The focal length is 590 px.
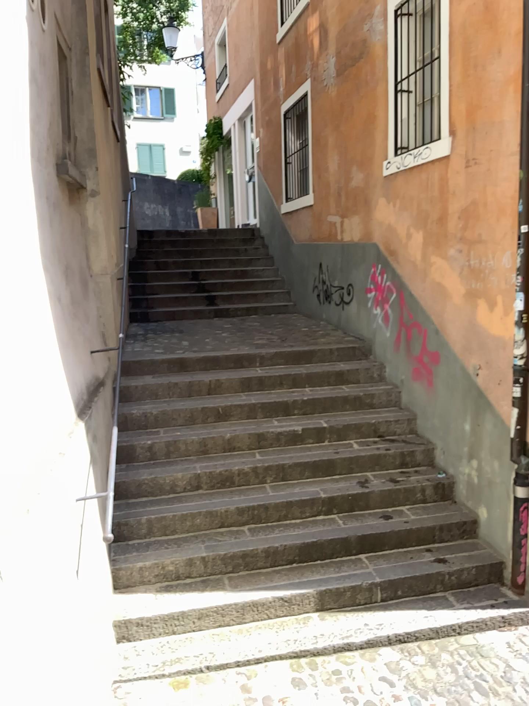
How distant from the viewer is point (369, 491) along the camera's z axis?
442 cm

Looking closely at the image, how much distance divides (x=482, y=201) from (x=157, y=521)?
3.11 metres

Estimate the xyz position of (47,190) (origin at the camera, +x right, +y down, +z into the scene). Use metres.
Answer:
(-1.33, -0.98, 3.58)

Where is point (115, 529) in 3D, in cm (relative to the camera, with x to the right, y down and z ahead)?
(-101, 121, 398)

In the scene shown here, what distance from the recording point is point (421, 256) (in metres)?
4.82

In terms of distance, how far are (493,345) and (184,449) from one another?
7.83 feet

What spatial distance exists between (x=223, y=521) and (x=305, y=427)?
3.83ft

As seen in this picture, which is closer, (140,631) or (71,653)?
(71,653)

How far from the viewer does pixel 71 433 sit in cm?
318

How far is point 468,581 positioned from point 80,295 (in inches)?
136

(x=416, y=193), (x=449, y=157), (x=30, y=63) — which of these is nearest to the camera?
(x=30, y=63)

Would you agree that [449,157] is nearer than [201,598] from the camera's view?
No

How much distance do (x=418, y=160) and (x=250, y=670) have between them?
389 cm

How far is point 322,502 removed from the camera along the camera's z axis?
14.1ft

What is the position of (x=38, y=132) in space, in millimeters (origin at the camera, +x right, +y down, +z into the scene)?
(-1275, -1226, 3307)

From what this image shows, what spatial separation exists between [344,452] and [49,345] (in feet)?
8.27

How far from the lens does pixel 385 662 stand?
3281 millimetres

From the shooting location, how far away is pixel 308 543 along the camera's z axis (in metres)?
4.01

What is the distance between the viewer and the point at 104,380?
468cm

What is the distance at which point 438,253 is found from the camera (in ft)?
15.0

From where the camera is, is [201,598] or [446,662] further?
[201,598]

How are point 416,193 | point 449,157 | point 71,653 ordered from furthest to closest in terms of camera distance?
1. point 416,193
2. point 449,157
3. point 71,653

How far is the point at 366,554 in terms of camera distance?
403 cm
